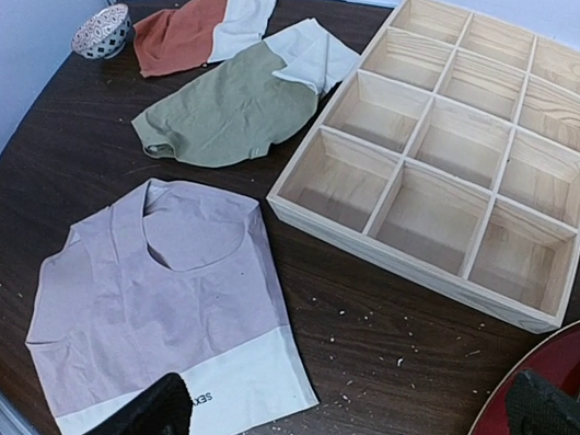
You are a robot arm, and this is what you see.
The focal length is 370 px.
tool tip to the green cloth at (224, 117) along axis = 365 millimeters
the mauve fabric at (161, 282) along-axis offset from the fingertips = 217 millimeters
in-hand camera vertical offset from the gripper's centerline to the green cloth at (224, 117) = 10 millimeters up
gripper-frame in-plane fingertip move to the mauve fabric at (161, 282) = 186 millimeters left; 124 millimeters down
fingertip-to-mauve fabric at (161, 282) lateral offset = 186 millimeters left
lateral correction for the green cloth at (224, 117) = Left
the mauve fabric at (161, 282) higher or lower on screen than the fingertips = Higher
